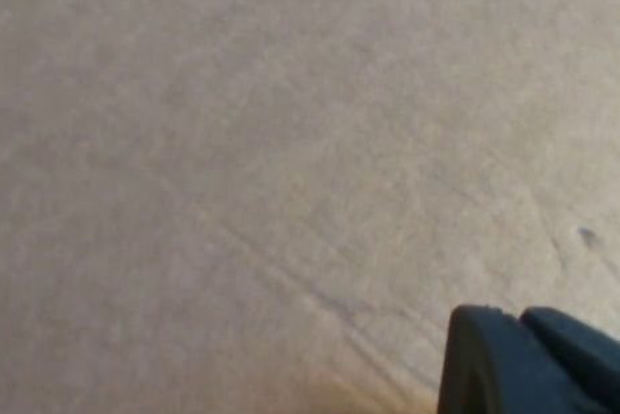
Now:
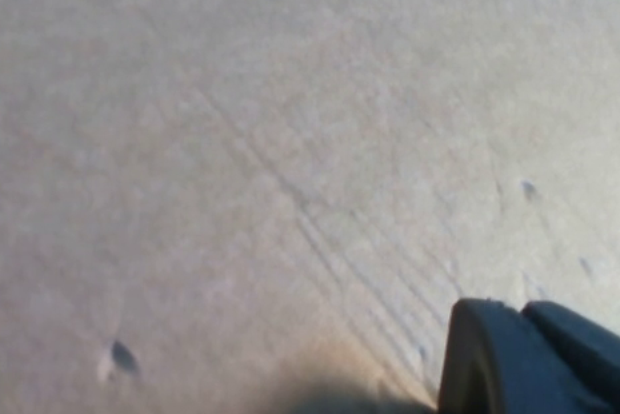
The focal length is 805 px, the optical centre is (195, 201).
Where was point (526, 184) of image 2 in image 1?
[583, 231]
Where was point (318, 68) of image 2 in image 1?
[338, 168]
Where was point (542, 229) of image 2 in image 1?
[610, 275]
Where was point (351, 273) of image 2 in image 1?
[413, 380]
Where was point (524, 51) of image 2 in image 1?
[553, 86]
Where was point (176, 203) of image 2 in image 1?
[219, 353]
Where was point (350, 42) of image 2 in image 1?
[366, 131]
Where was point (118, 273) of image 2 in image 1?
out of view
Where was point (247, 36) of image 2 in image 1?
[261, 156]
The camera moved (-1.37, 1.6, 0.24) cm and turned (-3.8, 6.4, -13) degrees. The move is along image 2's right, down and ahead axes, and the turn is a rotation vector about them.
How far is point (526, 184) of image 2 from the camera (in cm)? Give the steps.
In image 1: (583, 231)
Lens distortion: small
With the camera's turn undone = (583, 231) rotated by (3.8, -6.4, 13) degrees = (467, 250)
Shift in y = 250 - 184 = 66 px
Pixels from centre = 250 - 201 = 49 px
Depth = (focal length · move down - pixels from centre · move ahead) / shift = (805 · 1.6 - 49 · 0.24) / 66 = (1288 - 11.76) / 66 = 1276.24 / 66 = 19.3 cm
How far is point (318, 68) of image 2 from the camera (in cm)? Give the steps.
In image 1: (338, 168)
Lens distortion: small
With the camera's turn undone = (338, 168) rotated by (3.8, -6.4, 13) degrees = (257, 138)
Shift in y = 138 - 68 = 70 px
Pixels from centre = 138 - 201 = -63 px
Depth = (focal length · move down - pixels from centre · move ahead) / shift = (805 · 1.6 - (-63) · 0.24) / 70 = (1288 - (-15.12)) / 70 = 1303.12 / 70 = 18.6 cm
